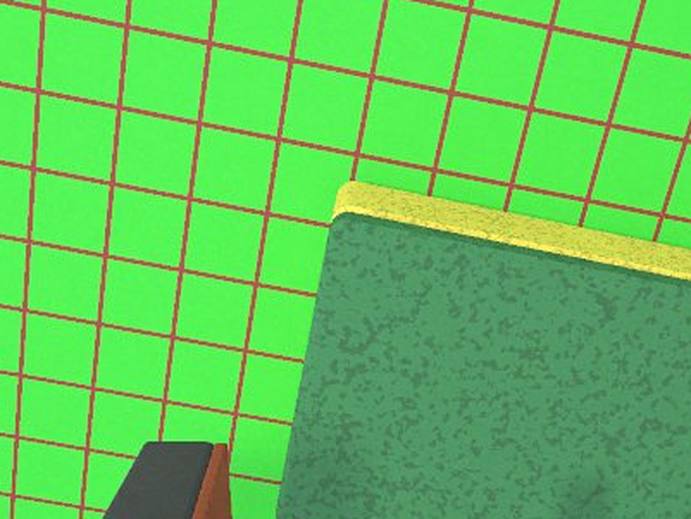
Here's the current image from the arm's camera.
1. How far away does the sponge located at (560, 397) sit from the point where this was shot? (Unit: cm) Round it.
~17 cm
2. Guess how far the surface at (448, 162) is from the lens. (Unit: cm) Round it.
~19 cm
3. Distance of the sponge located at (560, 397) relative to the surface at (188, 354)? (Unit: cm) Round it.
~7 cm
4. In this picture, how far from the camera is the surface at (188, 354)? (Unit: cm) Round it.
~20 cm
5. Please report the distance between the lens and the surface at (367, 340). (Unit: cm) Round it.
~17 cm
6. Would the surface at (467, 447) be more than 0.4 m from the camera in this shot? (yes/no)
No
